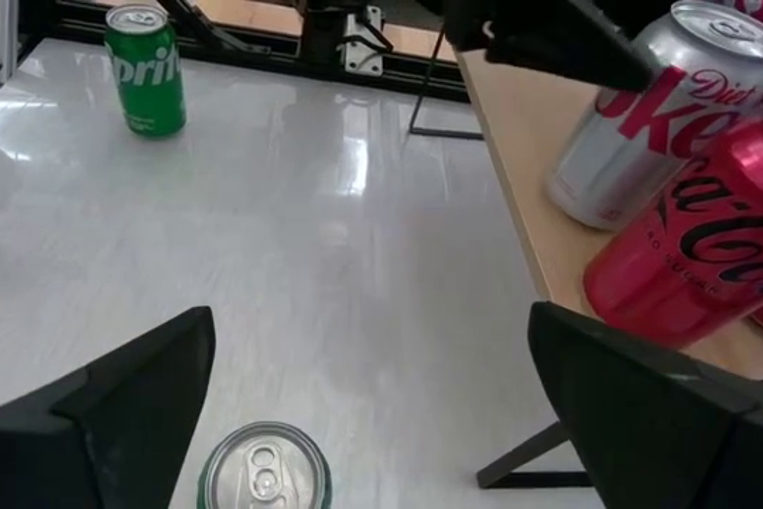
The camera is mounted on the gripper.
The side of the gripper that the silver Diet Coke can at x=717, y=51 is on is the right.
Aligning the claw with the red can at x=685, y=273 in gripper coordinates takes 5.9 inches to the right and 0.9 inches down.
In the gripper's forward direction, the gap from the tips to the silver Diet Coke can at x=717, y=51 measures 5.4 inches.
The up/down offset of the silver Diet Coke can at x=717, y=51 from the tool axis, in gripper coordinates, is 2.8 inches up.
